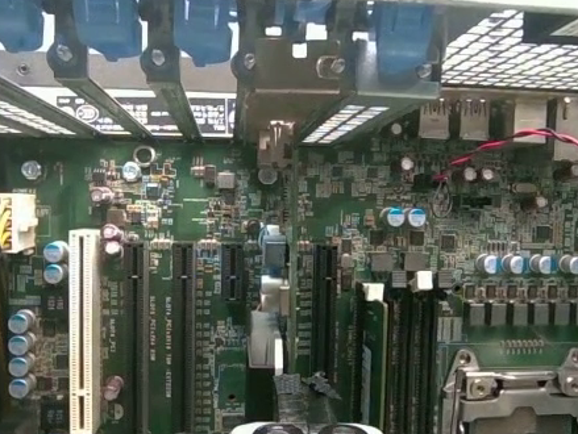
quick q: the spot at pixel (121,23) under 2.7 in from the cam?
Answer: No
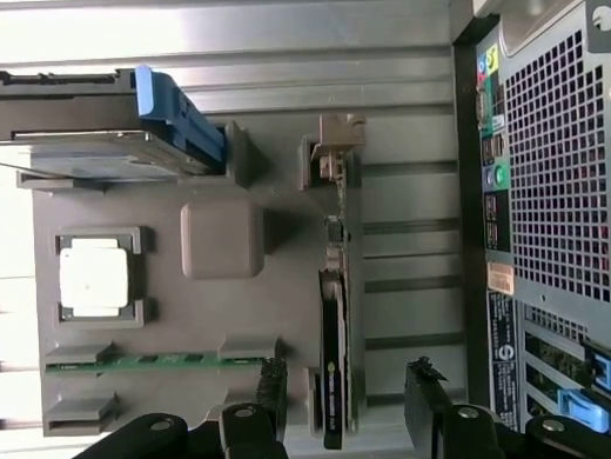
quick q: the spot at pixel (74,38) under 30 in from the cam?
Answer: Yes
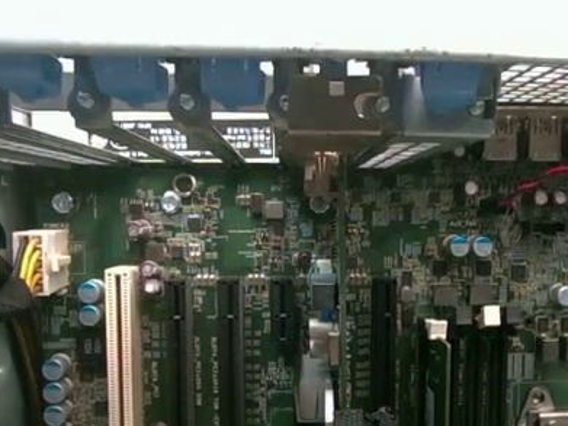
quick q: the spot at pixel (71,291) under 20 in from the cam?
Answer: Yes
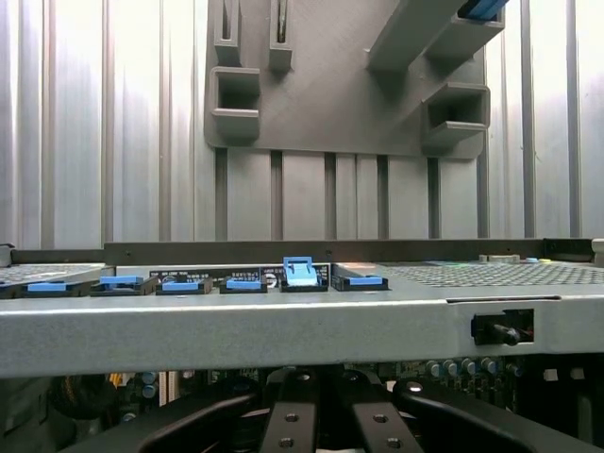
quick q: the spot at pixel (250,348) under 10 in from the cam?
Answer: Yes
